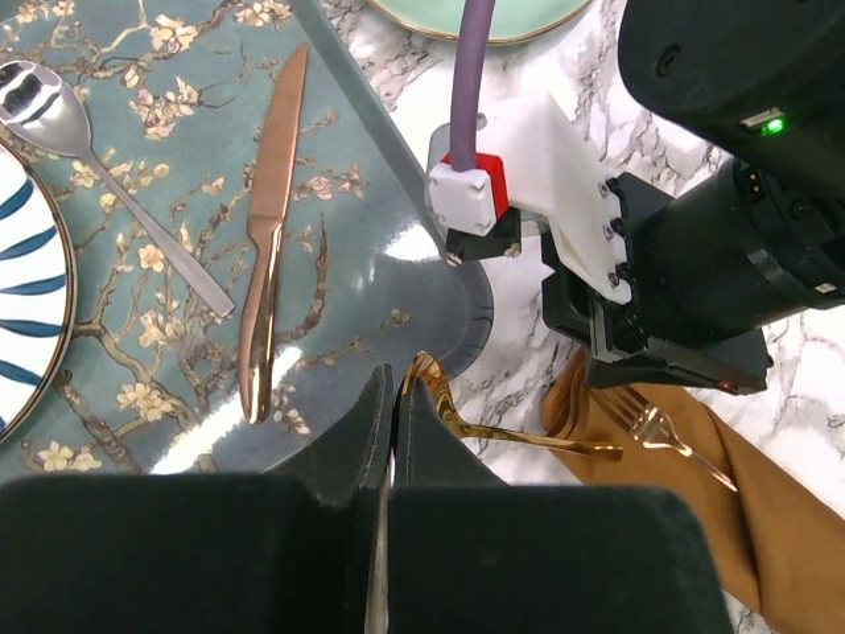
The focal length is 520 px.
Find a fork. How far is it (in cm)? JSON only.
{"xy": [654, 427], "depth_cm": 30.8}
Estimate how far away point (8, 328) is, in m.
0.256
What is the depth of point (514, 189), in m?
0.153
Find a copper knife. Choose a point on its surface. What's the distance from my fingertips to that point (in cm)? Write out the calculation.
Where the fingertips would meet: at (403, 388), depth ≈ 14.9 cm
Copper knife: at (270, 226), depth ≈ 28.7 cm
Ahead = object depth − fingertip depth = 28.7 − 14.9 = 13.8 cm
Right of the fingertips ≈ -8.0 cm
Down from the fingertips ≈ -7.3 cm
Distance = √(ahead² + right² + down²) = √(13.8² + (-8.0)² + (-7.3)²) = 17.5 cm
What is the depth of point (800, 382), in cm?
33.9
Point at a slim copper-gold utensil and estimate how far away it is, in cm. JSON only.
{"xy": [528, 435], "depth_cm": 30.3}
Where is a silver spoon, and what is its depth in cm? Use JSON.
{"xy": [54, 114], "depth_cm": 26.3}
